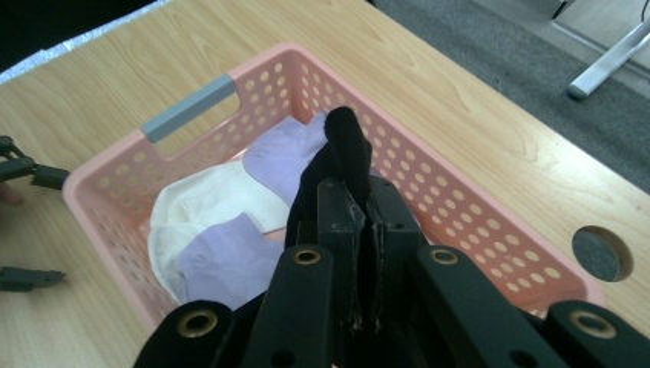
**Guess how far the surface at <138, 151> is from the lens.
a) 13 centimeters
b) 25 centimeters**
b

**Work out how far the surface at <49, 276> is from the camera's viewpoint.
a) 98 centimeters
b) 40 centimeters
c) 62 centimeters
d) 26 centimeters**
d

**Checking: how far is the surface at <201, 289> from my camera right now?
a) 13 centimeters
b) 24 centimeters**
b

